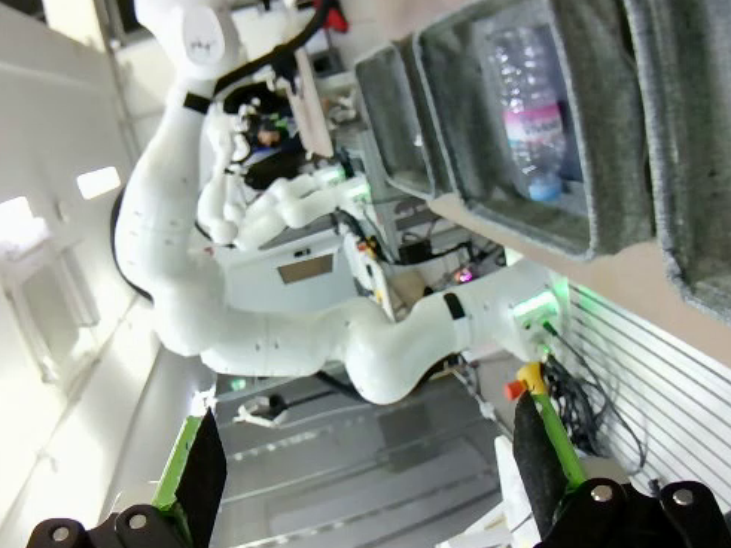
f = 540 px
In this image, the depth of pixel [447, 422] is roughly 443 cm.
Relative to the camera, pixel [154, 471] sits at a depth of 333 cm.
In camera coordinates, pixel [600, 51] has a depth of 33 cm.
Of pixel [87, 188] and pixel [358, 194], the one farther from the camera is pixel [87, 188].
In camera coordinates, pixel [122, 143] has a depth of 539 cm.
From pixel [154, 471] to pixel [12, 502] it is 159 cm.
